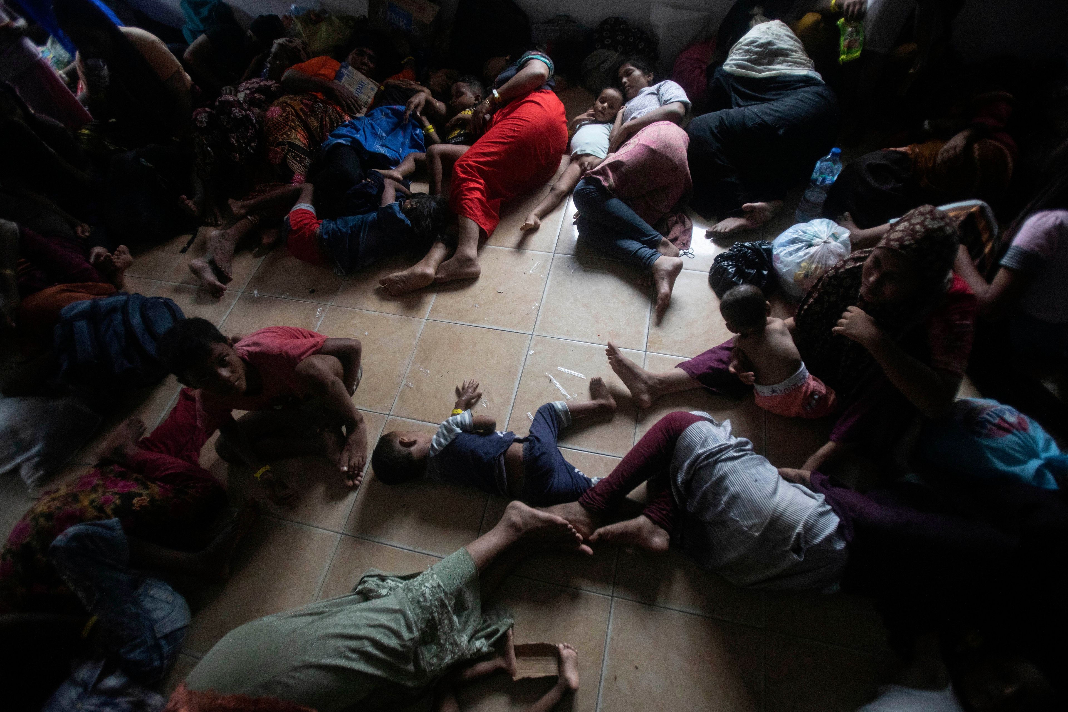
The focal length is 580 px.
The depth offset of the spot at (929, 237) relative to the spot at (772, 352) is -0.25m.
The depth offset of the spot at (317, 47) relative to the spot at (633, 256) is 0.66m.
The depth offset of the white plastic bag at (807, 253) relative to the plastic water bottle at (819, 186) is -0.29m.
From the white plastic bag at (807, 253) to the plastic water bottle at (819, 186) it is 0.43m.
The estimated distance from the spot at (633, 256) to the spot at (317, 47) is 1.65m.
